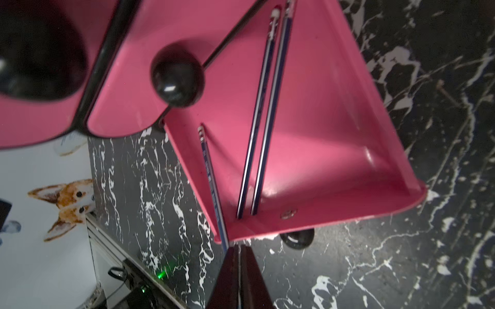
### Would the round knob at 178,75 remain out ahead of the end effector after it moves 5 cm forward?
no

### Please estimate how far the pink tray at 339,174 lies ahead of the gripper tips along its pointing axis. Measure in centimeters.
Roughly 6.2 cm ahead of the tips.

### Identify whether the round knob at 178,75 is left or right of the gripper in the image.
Easy: left.

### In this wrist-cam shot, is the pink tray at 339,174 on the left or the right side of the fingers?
Looks like right.

